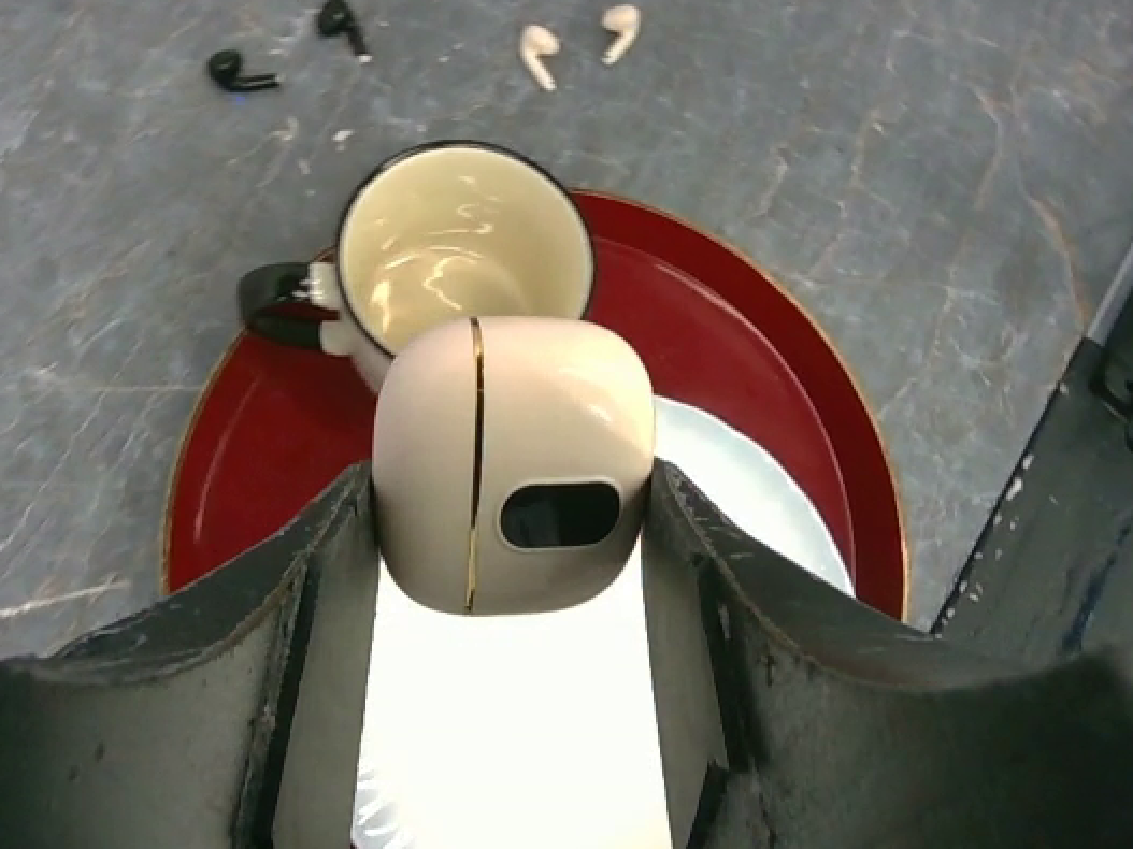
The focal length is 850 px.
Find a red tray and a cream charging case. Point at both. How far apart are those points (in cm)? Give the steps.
Red tray: pixel (729, 344), depth ≈ 38.9 cm
Cream charging case: pixel (514, 424), depth ≈ 12.3 cm
Gap across the image ≈ 9.9 cm
Depth gap = 38.9 - 12.3 = 26.6 cm
Straight-line distance = sqrt(gap across the image^2 + depth gap^2) = sqrt(9.9^2 + 26.6^2) = 28.4 cm
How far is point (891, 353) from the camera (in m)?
0.412
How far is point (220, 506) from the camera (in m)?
0.327
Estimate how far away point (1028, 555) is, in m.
0.399
